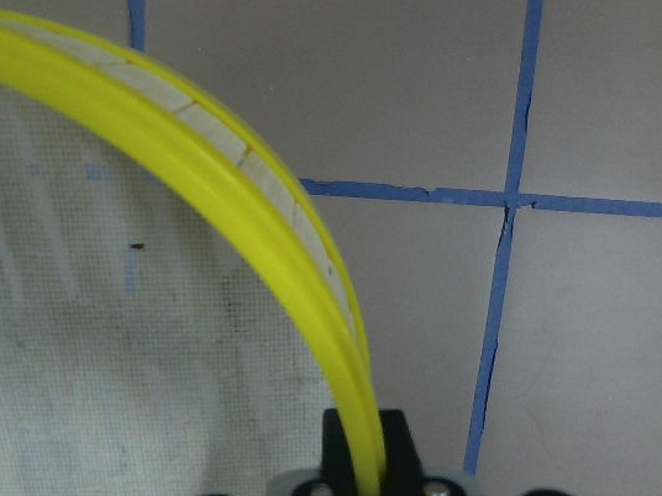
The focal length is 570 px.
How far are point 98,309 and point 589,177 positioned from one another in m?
0.312

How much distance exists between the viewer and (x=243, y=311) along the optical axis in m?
0.169

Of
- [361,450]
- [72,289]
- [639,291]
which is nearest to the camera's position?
[361,450]

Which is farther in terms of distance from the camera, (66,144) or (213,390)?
(213,390)

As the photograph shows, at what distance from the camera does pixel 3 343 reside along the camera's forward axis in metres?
0.233

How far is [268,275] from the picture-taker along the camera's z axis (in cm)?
10.7

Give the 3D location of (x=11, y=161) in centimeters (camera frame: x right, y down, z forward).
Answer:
(-10.3, -2.8, 18.1)

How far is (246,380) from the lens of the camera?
0.178 m

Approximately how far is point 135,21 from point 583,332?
35.5 centimetres

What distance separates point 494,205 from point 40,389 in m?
0.279

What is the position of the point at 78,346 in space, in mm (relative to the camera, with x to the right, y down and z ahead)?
(-102, 40, 230)

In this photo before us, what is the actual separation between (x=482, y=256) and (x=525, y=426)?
135 mm

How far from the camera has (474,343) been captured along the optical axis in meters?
0.396

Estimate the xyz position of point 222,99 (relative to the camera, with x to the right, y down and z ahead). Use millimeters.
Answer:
(-64, -89, 337)

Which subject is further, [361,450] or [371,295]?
[371,295]

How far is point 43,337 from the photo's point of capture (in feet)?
0.763

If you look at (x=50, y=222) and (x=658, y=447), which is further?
(x=658, y=447)

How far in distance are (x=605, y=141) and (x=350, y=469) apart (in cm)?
32.4

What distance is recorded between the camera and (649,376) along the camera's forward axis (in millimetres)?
421

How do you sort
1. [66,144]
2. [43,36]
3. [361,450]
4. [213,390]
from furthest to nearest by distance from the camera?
[213,390] > [66,144] > [361,450] > [43,36]

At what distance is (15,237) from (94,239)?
43 mm

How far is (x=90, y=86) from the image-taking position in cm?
9.7

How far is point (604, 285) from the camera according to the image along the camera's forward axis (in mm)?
398
